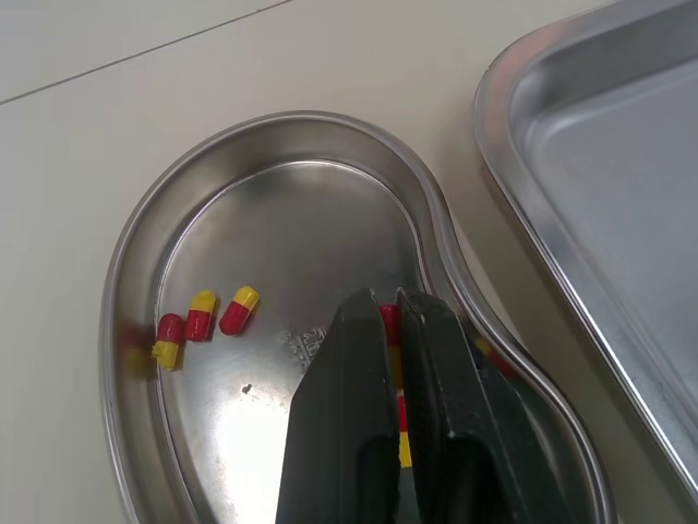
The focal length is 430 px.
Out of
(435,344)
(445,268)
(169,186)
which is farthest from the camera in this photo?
(169,186)

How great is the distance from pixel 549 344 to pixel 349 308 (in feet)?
0.29

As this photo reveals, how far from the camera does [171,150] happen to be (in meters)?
0.19

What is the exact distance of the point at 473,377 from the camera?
6.6 centimetres

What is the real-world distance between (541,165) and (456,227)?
42 mm

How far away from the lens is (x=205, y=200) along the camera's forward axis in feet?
0.53

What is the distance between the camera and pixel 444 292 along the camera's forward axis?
13.0cm

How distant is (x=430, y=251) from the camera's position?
138mm

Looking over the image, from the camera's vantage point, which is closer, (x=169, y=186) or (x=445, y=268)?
(x=445, y=268)

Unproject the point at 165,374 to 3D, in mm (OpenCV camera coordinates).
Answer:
(-62, 37, 142)

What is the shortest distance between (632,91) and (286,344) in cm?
17.2

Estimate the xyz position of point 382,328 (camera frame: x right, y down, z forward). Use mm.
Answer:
(6, 12, 79)

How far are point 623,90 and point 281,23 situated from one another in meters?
0.16

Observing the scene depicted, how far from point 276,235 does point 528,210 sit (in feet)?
0.29

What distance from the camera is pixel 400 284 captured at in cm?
14.8

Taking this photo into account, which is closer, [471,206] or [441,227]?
[441,227]

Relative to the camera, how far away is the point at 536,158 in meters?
0.17

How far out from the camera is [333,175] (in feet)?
0.54

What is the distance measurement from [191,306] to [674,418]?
0.477ft

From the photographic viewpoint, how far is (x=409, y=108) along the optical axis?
184mm

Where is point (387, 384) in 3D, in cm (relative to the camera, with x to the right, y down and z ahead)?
(0.6, 1.8, 6.5)

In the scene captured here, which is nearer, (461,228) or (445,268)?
(445,268)

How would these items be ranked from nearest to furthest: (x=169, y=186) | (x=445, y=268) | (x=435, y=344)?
(x=435, y=344)
(x=445, y=268)
(x=169, y=186)
